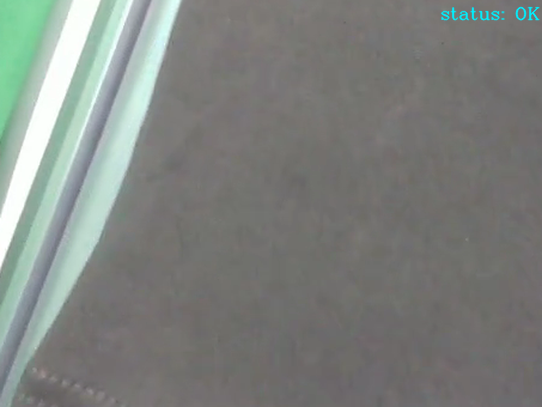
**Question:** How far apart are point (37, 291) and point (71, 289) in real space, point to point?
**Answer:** 1.5 centimeters

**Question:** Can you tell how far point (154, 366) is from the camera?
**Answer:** 22.4 centimeters

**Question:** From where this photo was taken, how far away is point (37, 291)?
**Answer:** 25.3 centimeters

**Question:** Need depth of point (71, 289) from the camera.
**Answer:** 24.1 centimeters

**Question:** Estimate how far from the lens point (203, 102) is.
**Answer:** 23.1 centimeters

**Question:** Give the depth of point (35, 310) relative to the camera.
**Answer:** 25.3 centimeters

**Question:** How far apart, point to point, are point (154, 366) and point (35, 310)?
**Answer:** 4.2 centimeters

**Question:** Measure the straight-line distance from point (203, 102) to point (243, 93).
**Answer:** 1.0 centimeters

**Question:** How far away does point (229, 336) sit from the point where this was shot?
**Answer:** 21.7 centimeters

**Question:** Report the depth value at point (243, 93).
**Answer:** 22.6 centimeters

